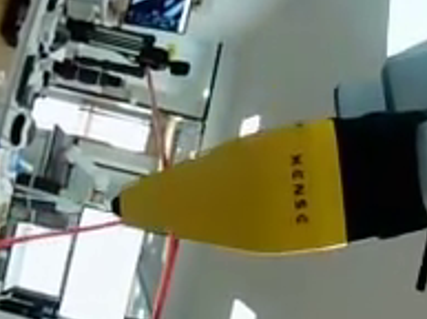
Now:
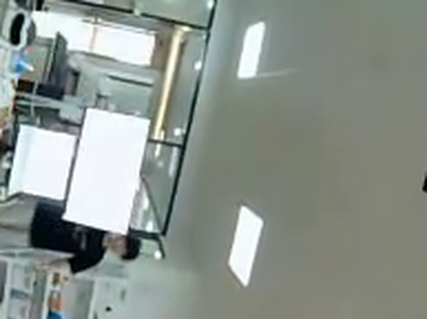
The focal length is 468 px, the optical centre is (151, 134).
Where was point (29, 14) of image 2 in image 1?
[30, 114]
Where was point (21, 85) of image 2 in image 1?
[18, 179]
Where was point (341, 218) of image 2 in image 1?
[335, 314]
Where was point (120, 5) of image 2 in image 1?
[117, 95]
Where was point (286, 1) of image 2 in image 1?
[281, 93]
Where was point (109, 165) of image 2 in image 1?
[105, 264]
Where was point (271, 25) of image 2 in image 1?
[265, 117]
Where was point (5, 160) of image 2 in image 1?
[1, 255]
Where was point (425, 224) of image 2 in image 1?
out of view
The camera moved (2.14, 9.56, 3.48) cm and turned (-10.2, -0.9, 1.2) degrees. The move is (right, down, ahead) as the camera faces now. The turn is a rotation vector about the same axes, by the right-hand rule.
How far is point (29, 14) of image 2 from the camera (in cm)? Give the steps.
In image 1: (30, 114)
Lens distortion: too large to triangulate
Depth ≈ 209.6 cm
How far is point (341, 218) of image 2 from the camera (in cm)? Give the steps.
In image 1: (335, 314)
Lens distortion: too large to triangulate
Depth ≈ 246.0 cm
